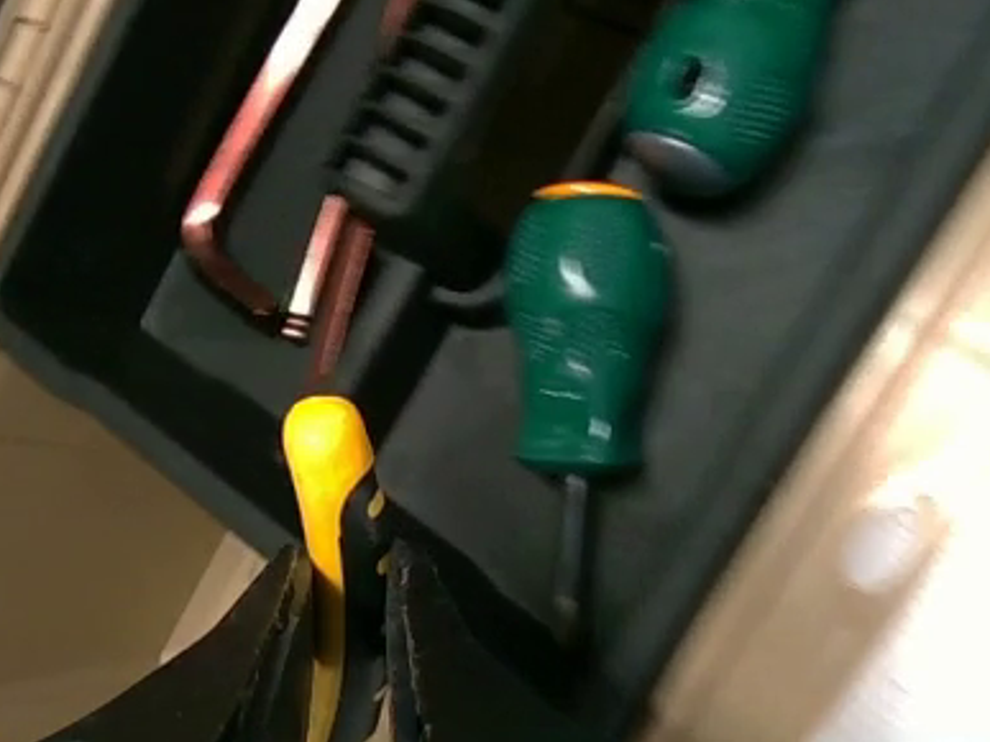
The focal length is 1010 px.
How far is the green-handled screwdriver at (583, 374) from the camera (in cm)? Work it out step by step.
Real span ≈ 9.8 cm
Edge pixels: (567, 643), (595, 183)
Span in pixels = √((595 - 567)² + (643 - 183)²) = 461 px
Depth = focal length · real span / span in pixels = 1010 · 9.8 / 461 = 21.5 cm
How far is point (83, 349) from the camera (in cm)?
26.3
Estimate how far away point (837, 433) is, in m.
0.164
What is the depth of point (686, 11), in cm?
19.9
